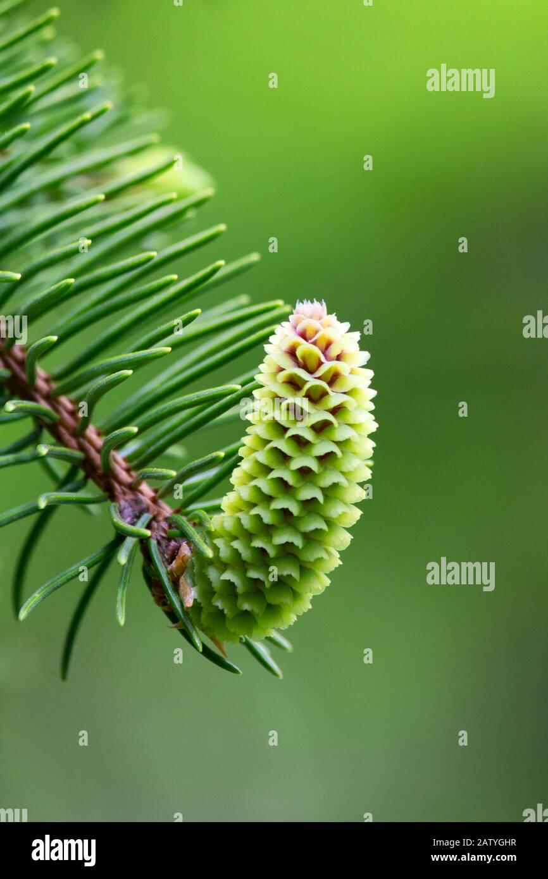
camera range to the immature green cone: 142 mm.
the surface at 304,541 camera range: 144 mm.
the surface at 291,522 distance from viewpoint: 144 mm.
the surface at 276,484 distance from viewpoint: 144 mm.
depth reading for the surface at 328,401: 143 mm.
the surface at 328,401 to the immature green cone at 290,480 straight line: 10 mm.
